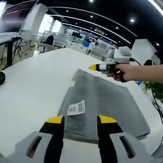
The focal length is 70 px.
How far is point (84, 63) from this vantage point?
591 millimetres

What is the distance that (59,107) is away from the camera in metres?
0.17

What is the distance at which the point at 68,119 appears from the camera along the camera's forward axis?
0.508 ft

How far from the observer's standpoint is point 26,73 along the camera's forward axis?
0.23m

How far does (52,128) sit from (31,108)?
0.341 ft

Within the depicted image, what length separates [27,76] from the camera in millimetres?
219

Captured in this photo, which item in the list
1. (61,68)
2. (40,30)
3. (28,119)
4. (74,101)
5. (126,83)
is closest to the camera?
(28,119)

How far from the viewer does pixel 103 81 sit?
0.42 m

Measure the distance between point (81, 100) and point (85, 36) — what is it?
6.24m

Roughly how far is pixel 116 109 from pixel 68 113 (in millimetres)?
178

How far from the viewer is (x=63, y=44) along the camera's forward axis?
2491 mm

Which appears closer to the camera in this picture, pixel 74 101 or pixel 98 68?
pixel 74 101

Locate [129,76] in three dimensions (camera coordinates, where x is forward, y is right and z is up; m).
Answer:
(0.221, 0.169, 0.020)

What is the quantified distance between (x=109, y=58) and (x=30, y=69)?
2789mm

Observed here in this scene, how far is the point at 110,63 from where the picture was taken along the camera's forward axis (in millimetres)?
284

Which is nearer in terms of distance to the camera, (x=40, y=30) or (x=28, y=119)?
(x=28, y=119)

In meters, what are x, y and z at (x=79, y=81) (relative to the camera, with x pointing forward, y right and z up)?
(0.313, -0.010, -0.002)
